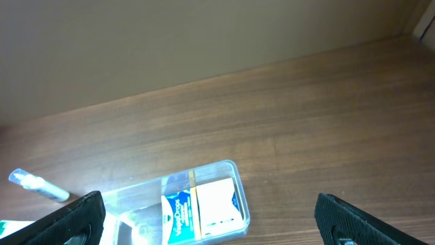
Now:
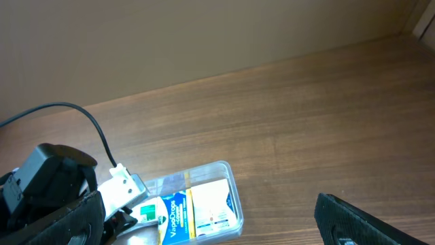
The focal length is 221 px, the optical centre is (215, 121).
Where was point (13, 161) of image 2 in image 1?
[12, 163]
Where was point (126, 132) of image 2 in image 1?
[127, 133]
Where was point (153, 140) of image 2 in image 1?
[154, 141]
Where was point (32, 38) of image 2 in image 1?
[33, 39]
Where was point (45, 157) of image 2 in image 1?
moved
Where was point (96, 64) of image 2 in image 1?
[97, 65]
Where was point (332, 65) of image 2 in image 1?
[332, 66]
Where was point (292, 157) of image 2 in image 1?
[293, 158]
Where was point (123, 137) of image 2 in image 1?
[123, 138]
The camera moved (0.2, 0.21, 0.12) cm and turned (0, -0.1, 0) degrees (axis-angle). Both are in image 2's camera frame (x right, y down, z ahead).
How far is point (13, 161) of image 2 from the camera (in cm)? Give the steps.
In image 1: (12, 163)
Lens distortion: small
With the camera's turn undone = (12, 163) rotated by (0, 0.1, 0) degrees = (13, 163)
Disparity in y = 163 - 161 = 2 px, too small to triangulate
Estimated depth: about 72.5 cm
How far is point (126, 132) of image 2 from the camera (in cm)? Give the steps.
In image 1: (127, 133)
Lens distortion: small
With the camera's turn undone = (127, 133) rotated by (0, 0.1, 0) degrees = (127, 133)
Disparity in x = 127 - 126 = 1 px, too small to triangulate
Estimated depth: about 69.0 cm
